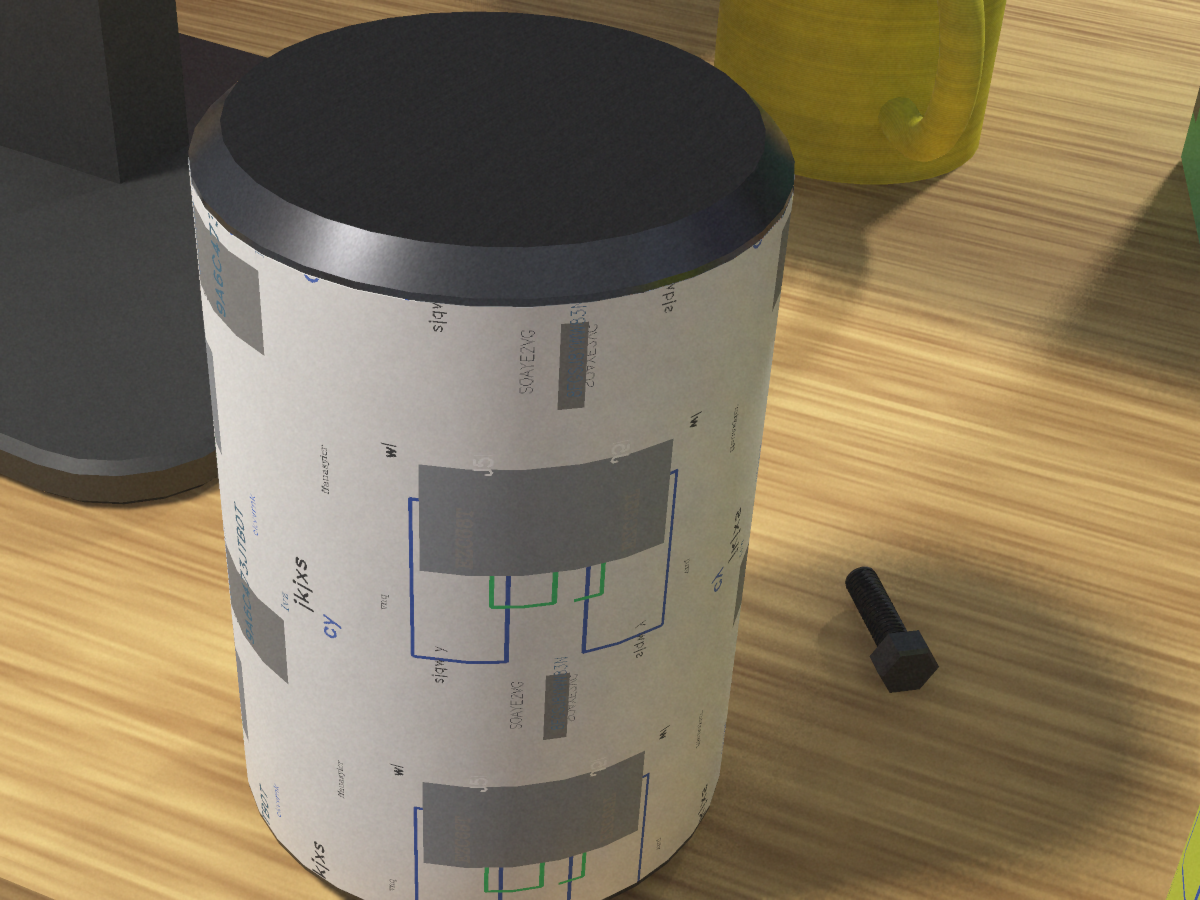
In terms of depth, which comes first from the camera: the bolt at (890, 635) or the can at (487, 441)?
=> can
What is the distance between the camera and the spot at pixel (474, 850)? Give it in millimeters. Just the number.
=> 236
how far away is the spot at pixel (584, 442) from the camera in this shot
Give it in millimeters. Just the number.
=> 199
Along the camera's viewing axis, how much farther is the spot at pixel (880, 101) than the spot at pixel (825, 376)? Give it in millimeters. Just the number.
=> 61
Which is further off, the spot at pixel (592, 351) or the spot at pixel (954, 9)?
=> spot at pixel (954, 9)
